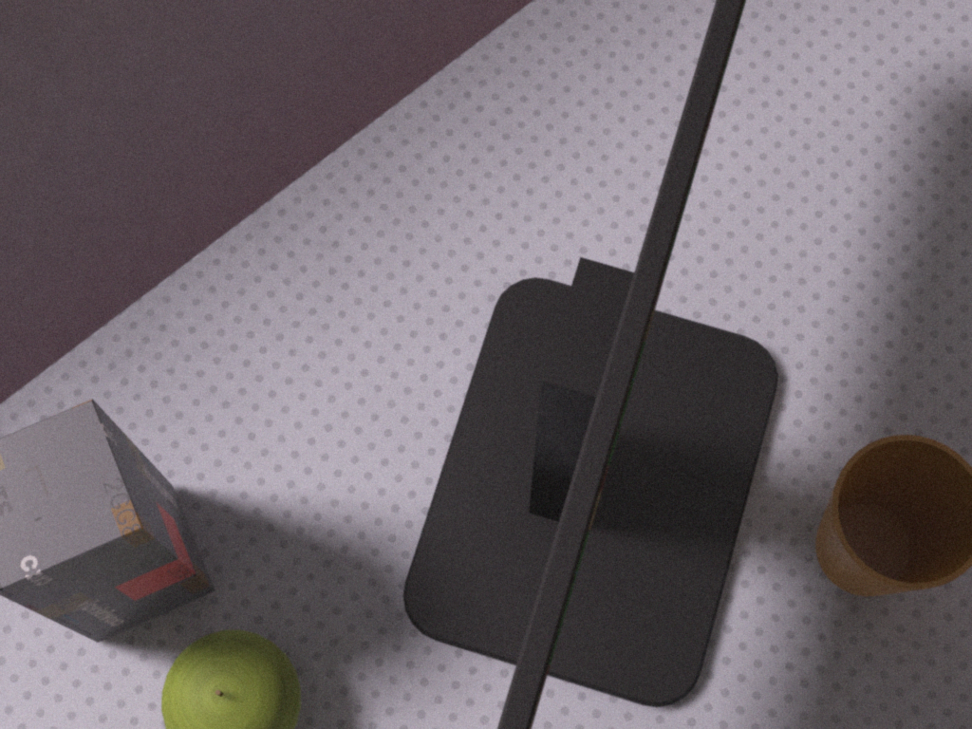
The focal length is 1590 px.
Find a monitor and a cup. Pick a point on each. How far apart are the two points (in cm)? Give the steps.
Monitor: at (650, 481), depth ≈ 89.7 cm
Cup: at (898, 518), depth ≈ 89.5 cm
Gap across the image ≈ 14.1 cm
Depth gap = 89.7 − 89.5 = 0.2 cm
Straight-line distance = √(gap across the image² + depth gap²) = √(14.1² + 0.2²) = 14.1 cm
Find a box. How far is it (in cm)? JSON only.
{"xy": [92, 527], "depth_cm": 70.9}
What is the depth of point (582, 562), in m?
0.884
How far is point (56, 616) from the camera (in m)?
0.788
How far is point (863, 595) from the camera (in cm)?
88.3
